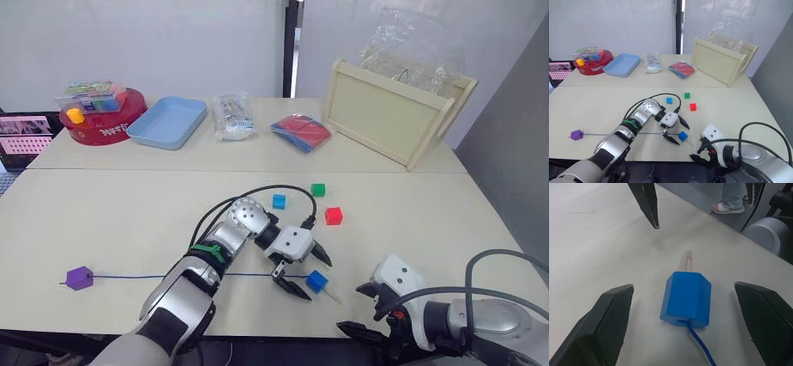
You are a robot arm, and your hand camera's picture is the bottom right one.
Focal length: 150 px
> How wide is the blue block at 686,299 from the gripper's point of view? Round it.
3 centimeters.
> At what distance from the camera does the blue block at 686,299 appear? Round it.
9 centimeters.
